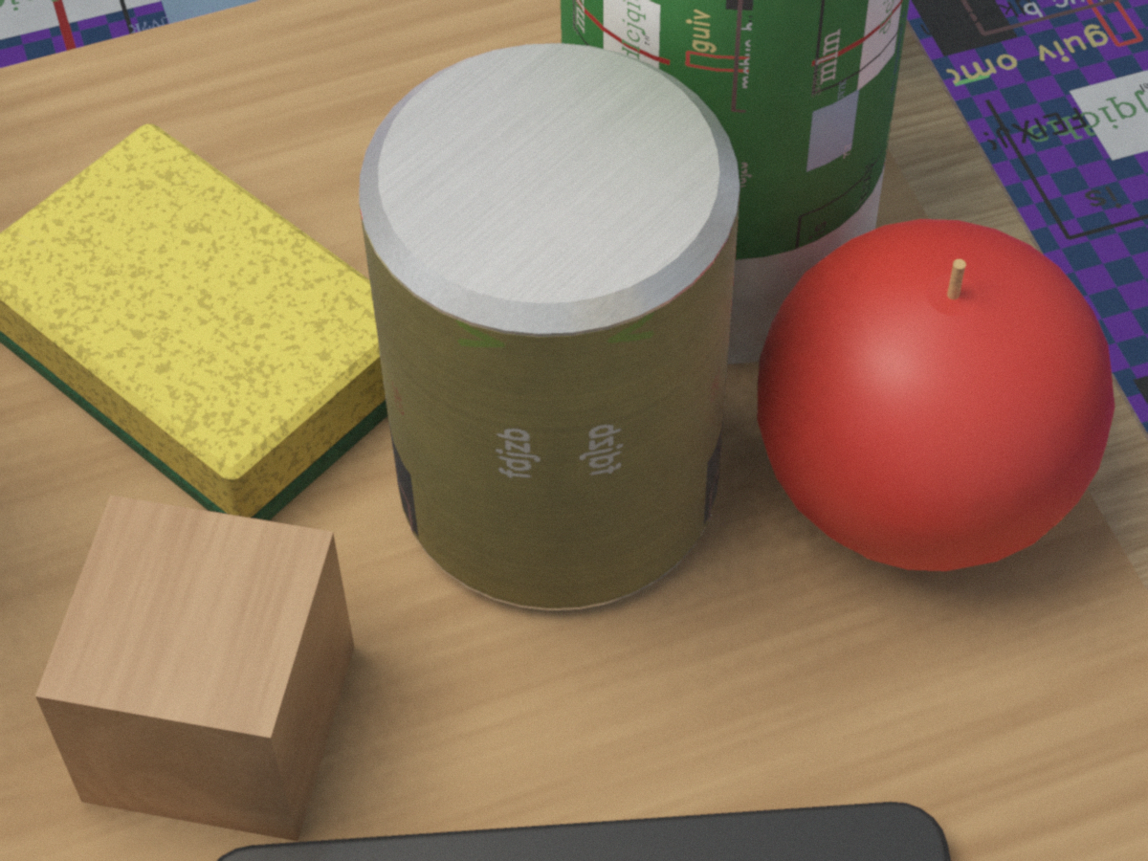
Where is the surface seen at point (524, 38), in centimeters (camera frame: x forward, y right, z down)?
(61.5, -1.3, -10.5)

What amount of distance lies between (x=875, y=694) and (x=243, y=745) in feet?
0.46

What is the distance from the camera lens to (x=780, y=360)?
1.602 ft

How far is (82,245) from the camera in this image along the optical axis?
541 mm

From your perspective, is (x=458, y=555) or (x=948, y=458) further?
(x=458, y=555)

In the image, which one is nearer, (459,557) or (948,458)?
(948,458)

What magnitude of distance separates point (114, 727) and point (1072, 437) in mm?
203

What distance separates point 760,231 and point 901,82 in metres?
0.11

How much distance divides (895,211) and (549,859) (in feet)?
0.65

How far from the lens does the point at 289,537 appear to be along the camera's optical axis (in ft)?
1.54

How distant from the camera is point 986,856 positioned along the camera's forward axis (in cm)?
48.0

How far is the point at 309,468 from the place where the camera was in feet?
1.74

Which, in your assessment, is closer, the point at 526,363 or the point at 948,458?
the point at 526,363

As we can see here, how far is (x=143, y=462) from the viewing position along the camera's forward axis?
1.767 feet

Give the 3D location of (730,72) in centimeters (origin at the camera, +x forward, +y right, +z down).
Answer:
(47.0, 3.2, -7.3)

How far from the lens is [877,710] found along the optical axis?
499mm

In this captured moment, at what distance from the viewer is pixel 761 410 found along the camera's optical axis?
1.634 ft
